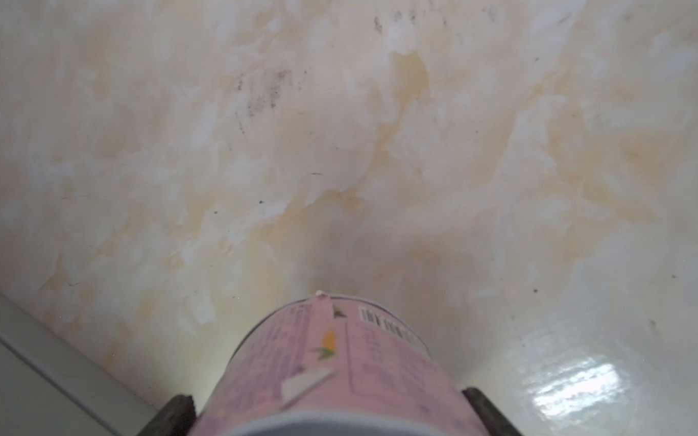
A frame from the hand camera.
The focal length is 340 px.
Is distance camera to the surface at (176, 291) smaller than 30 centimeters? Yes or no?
Yes

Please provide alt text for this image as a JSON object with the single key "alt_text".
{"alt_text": "A pink printed container seen from above against a shiny cream marbled surface"}

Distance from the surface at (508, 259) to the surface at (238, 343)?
11.9 centimeters

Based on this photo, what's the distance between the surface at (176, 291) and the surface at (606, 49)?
20.0 centimeters

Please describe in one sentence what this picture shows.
A pink paper-like container with printed text and a barcode is held at the bottom of the view between dark gripper tips, above a glossy, cream and beige marbled surface.

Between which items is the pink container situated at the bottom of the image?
Between the dark gripper tips

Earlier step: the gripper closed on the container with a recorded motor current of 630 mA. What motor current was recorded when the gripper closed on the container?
630 mA

